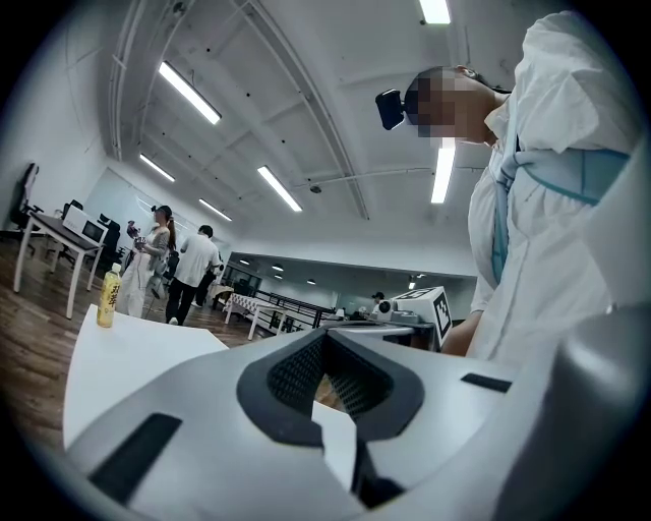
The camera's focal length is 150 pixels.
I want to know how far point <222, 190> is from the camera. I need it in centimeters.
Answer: 398.9 cm
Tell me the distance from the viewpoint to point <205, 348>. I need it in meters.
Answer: 0.485 m
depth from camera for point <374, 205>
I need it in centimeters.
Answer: 309.9 cm
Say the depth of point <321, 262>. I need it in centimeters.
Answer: 361.4 cm
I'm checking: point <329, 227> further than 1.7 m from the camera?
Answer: yes
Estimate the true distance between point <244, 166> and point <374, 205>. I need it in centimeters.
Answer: 311.1 cm
